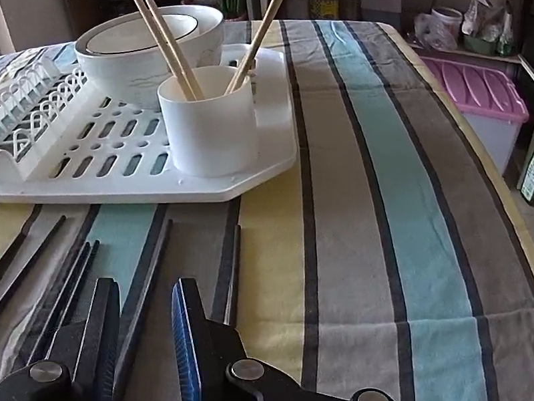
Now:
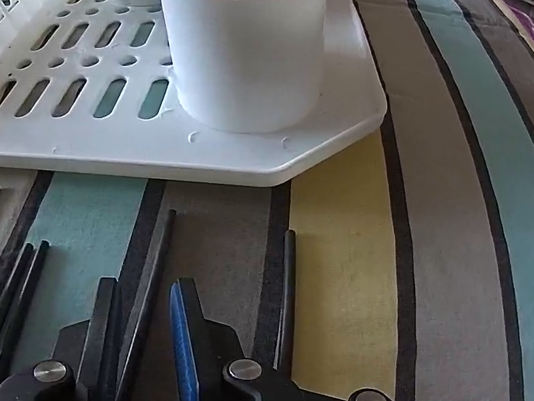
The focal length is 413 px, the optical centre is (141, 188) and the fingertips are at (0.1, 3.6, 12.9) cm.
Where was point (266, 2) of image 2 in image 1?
[218, 100]
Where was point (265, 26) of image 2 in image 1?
[218, 115]
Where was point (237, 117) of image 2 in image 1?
[205, 168]
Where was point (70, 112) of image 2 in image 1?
[108, 174]
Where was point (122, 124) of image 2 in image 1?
[141, 178]
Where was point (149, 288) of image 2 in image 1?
[151, 277]
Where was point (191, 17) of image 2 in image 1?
[177, 114]
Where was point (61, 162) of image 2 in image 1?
[104, 198]
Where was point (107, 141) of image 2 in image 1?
[132, 187]
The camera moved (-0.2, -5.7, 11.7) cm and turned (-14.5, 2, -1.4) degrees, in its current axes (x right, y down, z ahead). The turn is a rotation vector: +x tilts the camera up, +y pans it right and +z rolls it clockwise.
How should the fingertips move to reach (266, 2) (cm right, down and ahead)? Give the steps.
In image 1: (218, 100)
Lens distortion: too large to triangulate
Depth ≈ 12.0 cm
Right of the camera ≈ 4.1 cm
Down from the camera ≈ -6.1 cm
From the fingertips = (right, down, depth) − fingertips = (4.1, -6.1, 12.0) − (0.1, 3.6, 12.9) = (4.0, -9.7, -0.9) cm
Between the fingers? no
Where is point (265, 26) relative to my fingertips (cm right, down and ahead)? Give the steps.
In image 1: (218, 115)
Lens distortion: too large to triangulate
Depth ≈ 12.7 cm
Right of the camera ≈ 4.2 cm
Down from the camera ≈ -5.5 cm
From the fingertips = (right, down, depth) − fingertips = (4.2, -5.5, 12.7) − (0.1, 3.6, 12.9) = (4.1, -9.1, -0.2) cm
Between the fingers? no
